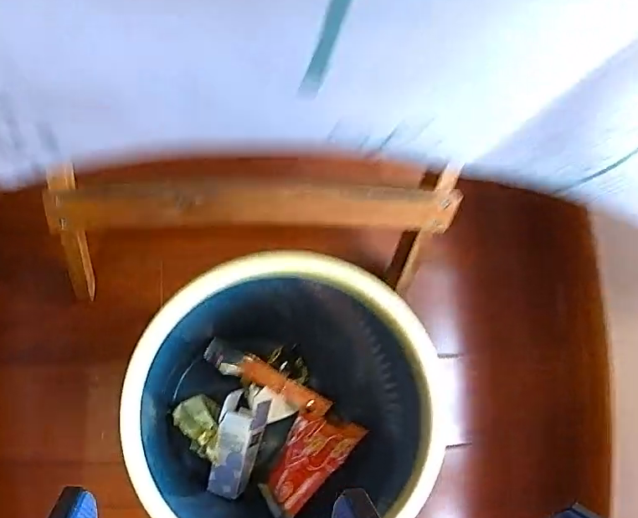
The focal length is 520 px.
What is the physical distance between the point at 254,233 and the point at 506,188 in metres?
0.427

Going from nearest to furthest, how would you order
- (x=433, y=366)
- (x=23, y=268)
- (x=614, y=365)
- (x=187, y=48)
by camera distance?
(x=187, y=48)
(x=433, y=366)
(x=23, y=268)
(x=614, y=365)

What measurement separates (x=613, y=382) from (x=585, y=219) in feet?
0.831

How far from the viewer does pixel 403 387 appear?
42.3cm

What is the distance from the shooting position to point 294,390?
0.493m

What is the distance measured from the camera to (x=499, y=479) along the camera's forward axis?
2.141 feet

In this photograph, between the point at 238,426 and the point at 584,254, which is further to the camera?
the point at 584,254

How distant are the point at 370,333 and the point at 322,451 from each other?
0.459 feet

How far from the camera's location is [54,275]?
0.560 meters

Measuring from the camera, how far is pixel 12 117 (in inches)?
3.63

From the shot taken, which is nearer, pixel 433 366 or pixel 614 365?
pixel 433 366

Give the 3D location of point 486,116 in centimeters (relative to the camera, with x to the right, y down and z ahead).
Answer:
(4.0, -3.4, 11.3)

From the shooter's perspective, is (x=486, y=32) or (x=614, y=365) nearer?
(x=486, y=32)

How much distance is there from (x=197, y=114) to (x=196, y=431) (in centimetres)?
43.4

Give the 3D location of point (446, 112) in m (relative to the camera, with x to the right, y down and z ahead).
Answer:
(0.030, -0.034, 0.112)

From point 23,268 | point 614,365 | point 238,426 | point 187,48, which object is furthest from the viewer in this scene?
point 614,365

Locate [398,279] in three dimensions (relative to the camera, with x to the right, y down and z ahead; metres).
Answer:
(0.099, 0.024, 0.643)

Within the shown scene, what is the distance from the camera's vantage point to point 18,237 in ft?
1.836

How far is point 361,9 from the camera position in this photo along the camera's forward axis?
7.8cm

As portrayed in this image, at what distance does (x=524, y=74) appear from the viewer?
0.313 ft

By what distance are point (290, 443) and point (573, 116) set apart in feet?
1.446

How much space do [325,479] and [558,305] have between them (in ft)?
1.620

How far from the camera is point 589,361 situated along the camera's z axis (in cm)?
70.4
